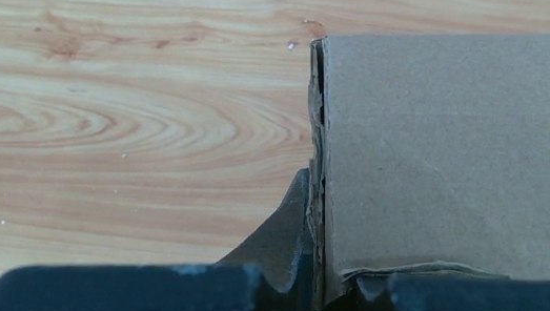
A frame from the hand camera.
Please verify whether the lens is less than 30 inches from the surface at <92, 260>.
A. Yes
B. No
A

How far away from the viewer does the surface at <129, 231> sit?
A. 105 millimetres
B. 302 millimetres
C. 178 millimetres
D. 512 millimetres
B

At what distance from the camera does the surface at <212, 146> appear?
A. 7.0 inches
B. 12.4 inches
B

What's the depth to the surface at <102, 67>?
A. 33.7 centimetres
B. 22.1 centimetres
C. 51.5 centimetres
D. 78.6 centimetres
A

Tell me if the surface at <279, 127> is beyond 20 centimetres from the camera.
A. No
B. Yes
B

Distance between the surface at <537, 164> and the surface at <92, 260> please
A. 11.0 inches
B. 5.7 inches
A

